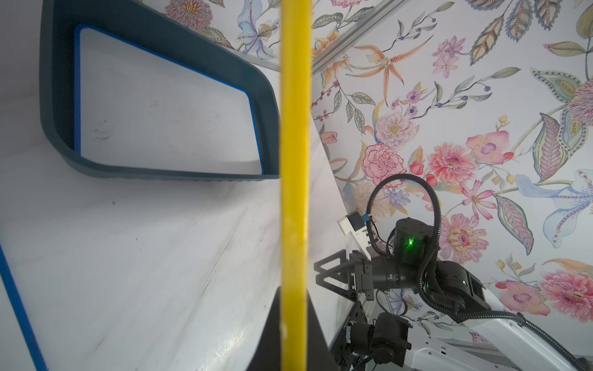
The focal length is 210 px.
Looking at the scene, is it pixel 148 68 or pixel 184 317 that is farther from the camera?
pixel 148 68

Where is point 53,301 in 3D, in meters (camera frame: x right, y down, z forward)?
(-0.245, 0.115, 0.210)

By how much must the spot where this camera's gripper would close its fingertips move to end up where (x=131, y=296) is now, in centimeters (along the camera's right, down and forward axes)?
(-20.1, 8.3, 16.0)

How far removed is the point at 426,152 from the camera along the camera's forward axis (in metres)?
0.649

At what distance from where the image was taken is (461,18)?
1.808 feet

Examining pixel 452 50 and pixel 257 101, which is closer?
pixel 257 101

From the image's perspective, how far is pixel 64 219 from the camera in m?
0.231

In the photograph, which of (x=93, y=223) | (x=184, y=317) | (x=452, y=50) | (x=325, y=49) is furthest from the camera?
(x=325, y=49)

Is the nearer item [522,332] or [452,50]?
[522,332]

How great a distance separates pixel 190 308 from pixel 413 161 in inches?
27.37

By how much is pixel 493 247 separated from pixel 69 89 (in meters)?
0.961

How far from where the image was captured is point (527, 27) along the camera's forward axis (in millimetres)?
489

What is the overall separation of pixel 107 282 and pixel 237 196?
8.45 inches

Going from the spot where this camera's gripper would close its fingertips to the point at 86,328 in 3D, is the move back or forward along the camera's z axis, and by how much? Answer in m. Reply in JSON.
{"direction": "forward", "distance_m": 0.126}

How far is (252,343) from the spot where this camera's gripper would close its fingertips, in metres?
0.337

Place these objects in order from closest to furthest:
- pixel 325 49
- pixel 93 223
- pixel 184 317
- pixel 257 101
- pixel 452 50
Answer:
1. pixel 93 223
2. pixel 184 317
3. pixel 257 101
4. pixel 452 50
5. pixel 325 49

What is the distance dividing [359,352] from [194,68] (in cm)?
70.7

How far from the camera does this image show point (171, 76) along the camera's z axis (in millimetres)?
375

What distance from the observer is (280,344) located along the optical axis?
6.1 cm

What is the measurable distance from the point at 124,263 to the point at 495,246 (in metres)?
0.861

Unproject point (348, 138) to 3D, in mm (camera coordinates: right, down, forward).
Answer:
(206, -150, 781)

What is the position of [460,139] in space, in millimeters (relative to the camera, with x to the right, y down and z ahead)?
(480, -112, 597)

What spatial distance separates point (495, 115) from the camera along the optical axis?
1.792 ft

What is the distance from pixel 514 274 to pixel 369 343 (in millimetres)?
467

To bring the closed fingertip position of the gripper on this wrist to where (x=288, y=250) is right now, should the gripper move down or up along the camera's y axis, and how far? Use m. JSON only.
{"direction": "up", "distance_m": 0.033}

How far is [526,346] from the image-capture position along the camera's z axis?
327mm

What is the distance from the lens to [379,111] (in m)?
0.706
